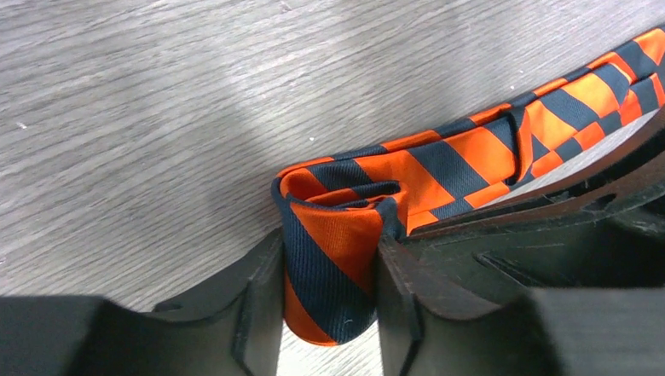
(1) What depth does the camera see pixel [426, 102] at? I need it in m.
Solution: 0.187
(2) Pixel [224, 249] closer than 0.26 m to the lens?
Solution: yes
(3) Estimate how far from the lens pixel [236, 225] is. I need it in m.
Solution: 0.150
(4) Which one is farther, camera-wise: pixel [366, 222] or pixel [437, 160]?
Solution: pixel [437, 160]
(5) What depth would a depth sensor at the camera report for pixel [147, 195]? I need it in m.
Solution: 0.131
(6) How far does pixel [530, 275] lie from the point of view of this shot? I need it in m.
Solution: 0.131
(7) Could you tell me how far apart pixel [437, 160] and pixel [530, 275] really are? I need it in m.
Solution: 0.075
